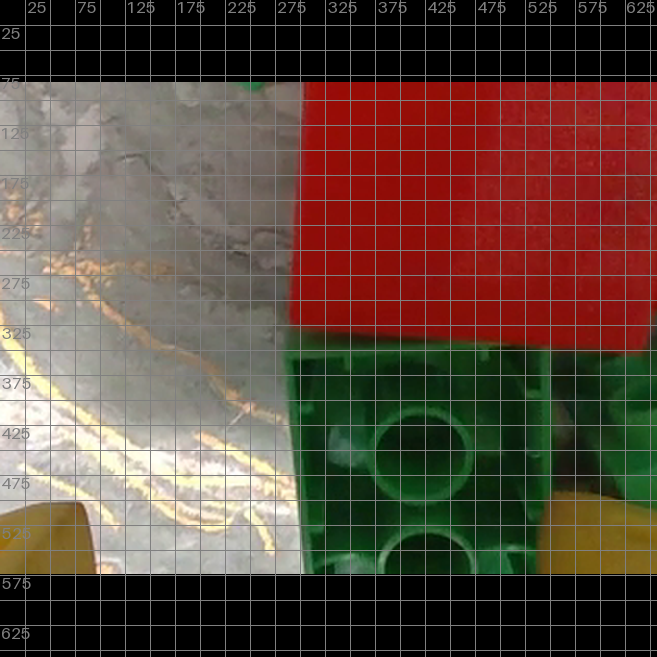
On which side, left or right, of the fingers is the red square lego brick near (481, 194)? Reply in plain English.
Easy: right.
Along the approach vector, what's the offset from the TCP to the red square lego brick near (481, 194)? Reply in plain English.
0.006m in the pointing direction.
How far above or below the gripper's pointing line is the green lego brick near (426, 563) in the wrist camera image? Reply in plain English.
Offset is 0.013m down.
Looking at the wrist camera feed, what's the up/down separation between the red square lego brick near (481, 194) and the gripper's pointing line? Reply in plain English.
0.041m up relative to the gripper axis.
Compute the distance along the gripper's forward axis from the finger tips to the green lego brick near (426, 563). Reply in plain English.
0.008m ahead.
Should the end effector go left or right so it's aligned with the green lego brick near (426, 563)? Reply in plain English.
That's right.
